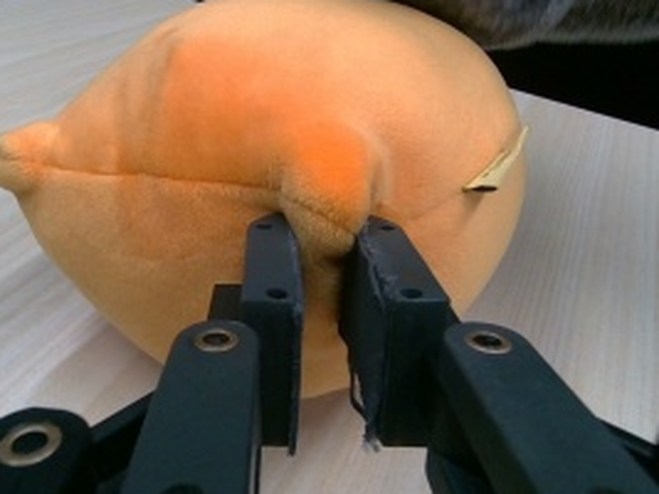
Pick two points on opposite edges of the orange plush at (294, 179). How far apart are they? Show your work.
Actual size ≈ 13.1 cm
Opposite edges: (101, 313), (481, 50)
Size in pixels = sqrt((481 - 101)^2 + (313 - 50)^2) = 462 px
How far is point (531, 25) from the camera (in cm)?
17.6
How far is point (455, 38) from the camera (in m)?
0.158
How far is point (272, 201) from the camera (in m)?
0.105
